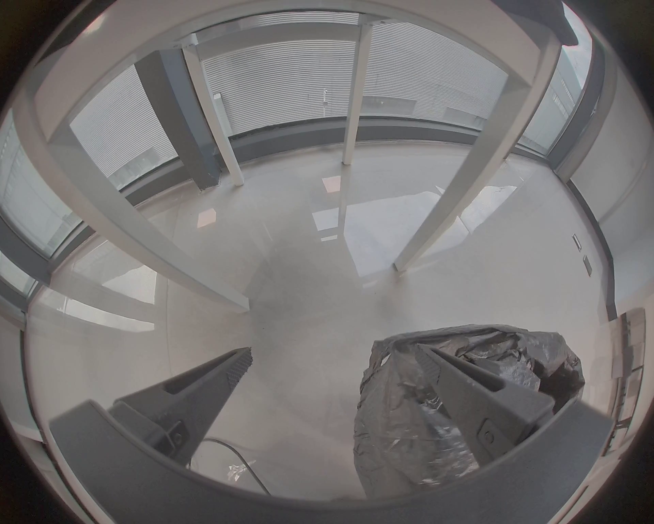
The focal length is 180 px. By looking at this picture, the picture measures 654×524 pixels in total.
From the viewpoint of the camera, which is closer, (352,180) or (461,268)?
(461,268)

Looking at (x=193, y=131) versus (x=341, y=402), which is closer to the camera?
(x=341, y=402)

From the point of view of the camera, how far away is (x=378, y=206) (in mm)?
436

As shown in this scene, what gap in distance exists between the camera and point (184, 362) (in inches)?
10.46

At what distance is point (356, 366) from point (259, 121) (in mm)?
742

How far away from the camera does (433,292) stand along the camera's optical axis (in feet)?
1.118

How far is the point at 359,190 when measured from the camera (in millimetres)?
459

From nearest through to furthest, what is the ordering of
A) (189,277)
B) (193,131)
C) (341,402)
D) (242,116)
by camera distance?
(189,277)
(341,402)
(193,131)
(242,116)

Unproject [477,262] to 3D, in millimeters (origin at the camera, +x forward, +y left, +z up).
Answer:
(373, -392, 3)

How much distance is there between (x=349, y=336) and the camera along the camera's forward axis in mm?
306

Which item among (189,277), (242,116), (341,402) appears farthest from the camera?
(242,116)

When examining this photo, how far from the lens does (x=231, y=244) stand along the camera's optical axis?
0.382m

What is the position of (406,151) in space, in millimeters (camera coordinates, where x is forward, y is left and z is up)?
(558, -297, 415)

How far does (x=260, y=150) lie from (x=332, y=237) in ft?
1.302

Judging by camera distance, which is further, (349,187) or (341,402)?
(349,187)

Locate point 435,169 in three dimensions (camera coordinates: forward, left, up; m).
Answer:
(0.524, -0.387, 0.335)

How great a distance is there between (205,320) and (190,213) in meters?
0.323

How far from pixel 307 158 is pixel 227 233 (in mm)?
345

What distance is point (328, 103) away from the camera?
0.481 m

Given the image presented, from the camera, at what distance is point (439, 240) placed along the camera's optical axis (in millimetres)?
396

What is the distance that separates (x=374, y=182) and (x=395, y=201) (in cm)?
8.9

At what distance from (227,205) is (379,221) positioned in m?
0.406

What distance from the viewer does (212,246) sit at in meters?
0.378
